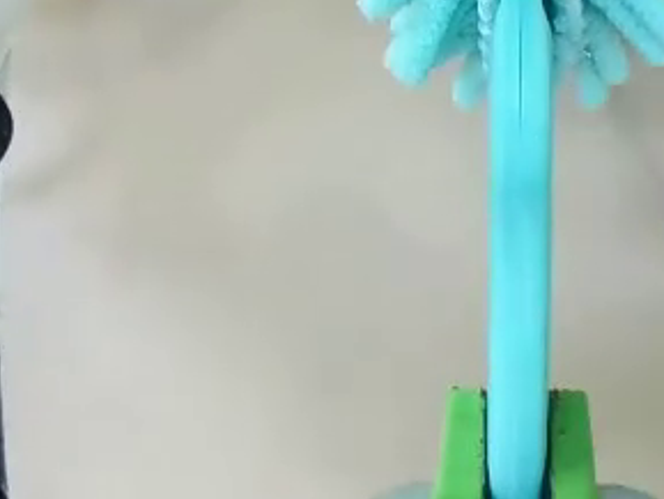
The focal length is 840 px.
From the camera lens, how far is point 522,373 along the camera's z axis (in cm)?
12.1

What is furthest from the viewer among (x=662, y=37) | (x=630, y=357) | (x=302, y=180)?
(x=302, y=180)

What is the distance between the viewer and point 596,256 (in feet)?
1.098

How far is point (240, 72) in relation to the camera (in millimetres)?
454

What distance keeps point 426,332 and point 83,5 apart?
33.6 centimetres

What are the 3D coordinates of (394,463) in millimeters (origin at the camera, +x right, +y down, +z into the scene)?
(29, 105, 403)

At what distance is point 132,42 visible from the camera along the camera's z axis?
512 mm

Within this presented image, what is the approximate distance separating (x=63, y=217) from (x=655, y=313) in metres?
0.404

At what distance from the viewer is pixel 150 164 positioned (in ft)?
1.651

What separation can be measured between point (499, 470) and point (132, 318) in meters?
0.430

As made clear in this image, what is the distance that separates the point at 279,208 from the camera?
44.0 cm

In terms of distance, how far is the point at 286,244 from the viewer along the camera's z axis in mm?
438

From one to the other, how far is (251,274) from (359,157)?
0.312ft

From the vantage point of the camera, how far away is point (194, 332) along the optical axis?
485 mm

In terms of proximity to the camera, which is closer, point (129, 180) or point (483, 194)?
point (483, 194)

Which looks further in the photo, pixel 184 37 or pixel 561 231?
pixel 184 37

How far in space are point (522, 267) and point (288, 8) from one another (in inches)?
13.39

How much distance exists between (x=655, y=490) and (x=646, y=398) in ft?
0.132

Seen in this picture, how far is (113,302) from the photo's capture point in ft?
1.749

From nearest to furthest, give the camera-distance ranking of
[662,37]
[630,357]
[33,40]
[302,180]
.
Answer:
[662,37], [630,357], [302,180], [33,40]

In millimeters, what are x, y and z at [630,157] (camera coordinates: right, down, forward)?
(120, -37, 323)

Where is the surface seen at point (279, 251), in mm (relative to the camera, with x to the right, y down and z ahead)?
(-28, 1, 441)

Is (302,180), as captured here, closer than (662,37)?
No
